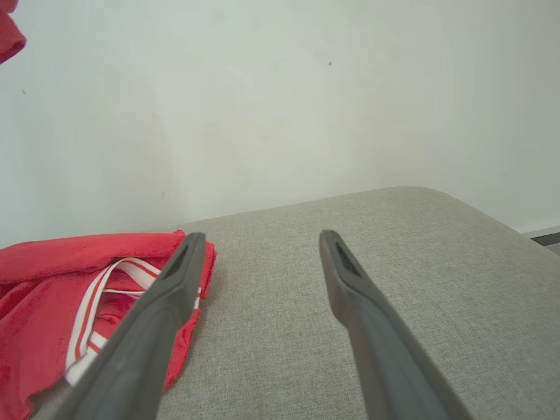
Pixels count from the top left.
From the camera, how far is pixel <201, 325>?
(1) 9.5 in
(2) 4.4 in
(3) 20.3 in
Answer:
1
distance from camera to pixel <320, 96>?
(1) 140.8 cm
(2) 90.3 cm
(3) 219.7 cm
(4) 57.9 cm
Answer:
4
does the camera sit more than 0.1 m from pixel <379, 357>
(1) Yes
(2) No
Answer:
2
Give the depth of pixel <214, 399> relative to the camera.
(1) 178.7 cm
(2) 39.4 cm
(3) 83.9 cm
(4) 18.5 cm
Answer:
4
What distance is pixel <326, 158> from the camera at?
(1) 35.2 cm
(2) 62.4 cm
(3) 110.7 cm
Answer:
2
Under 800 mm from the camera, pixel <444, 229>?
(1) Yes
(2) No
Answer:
1
